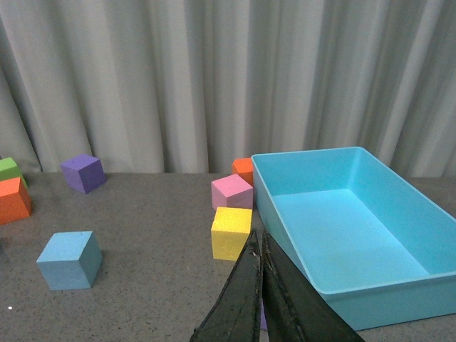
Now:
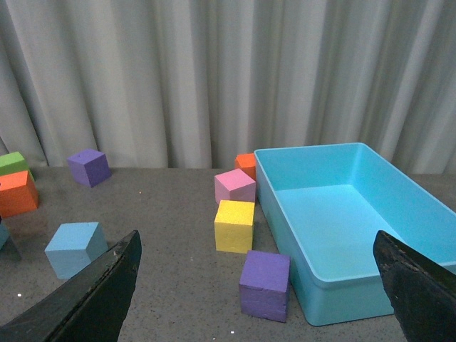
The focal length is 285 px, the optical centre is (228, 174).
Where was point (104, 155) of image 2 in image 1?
[99, 161]
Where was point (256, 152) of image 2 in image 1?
[253, 157]
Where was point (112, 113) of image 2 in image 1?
[107, 118]
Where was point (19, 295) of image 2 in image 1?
[10, 308]
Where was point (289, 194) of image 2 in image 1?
[287, 199]
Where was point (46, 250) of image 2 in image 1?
[38, 261]
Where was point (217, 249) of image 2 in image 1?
[214, 257]
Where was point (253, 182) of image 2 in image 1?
[250, 187]
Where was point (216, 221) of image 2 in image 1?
[213, 229]
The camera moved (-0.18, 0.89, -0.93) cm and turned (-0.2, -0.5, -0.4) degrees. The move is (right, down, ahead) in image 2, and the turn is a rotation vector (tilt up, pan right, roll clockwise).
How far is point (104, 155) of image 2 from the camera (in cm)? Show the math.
Match in image 1: (99, 161)
Lens distortion: small
Corrected for the turn = (99, 161) rotated by (0.2, 0.5, 0.4) degrees = (102, 159)
Parallax in y = 159 − 155 = 4 px, too small to triangulate
Depth by eye ≈ 65.6 cm
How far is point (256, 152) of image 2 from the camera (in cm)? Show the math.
Match in image 1: (253, 157)
Lens distortion: small
Corrected for the turn = (253, 157) rotated by (0.2, 0.5, 0.4) degrees = (256, 156)
Parallax in y = 156 − 152 = 4 px, too small to triangulate
Depth by eye ≈ 57.5 cm
